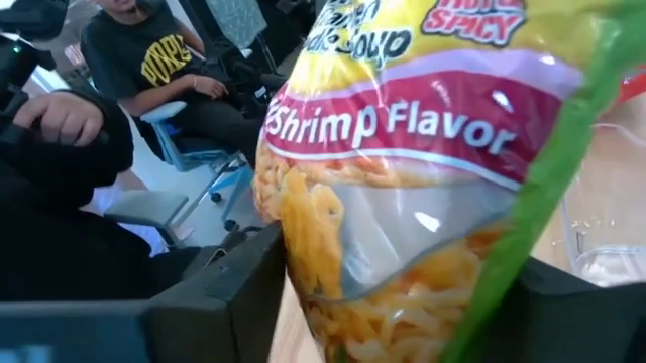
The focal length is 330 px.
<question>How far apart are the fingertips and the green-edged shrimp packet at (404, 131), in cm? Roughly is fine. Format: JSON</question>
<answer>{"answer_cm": 5}</answer>
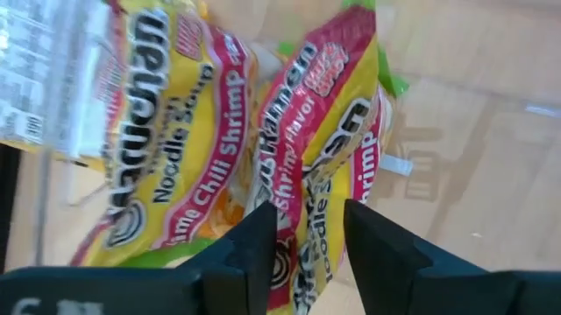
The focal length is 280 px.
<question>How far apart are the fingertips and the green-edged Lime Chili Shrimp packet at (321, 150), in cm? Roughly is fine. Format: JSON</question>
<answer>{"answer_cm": 3}</answer>
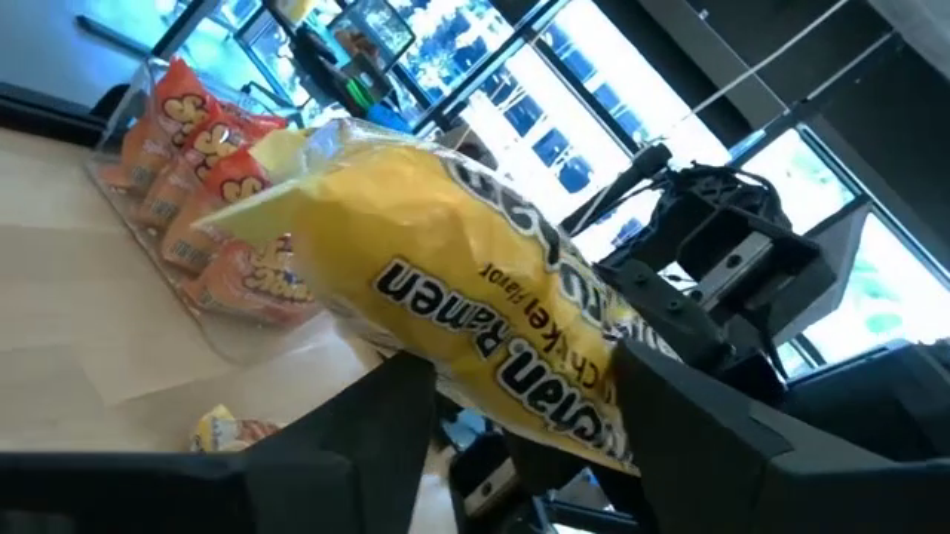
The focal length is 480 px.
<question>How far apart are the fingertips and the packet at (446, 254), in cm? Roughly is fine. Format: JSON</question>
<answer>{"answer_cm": 4}</answer>
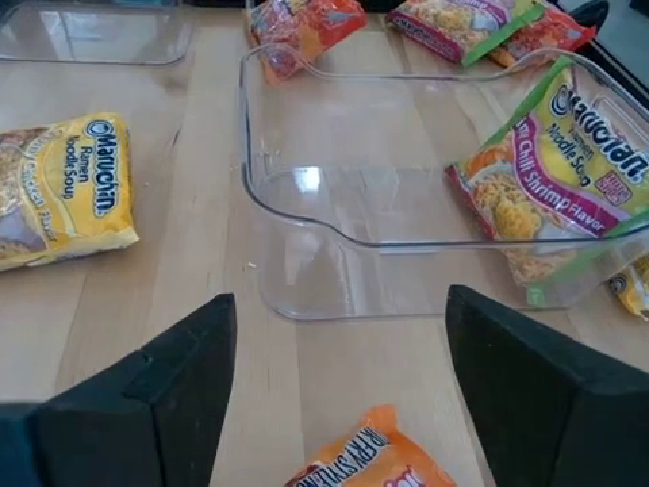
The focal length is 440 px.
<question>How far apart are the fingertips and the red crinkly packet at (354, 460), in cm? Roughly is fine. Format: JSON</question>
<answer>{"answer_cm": 12}</answer>
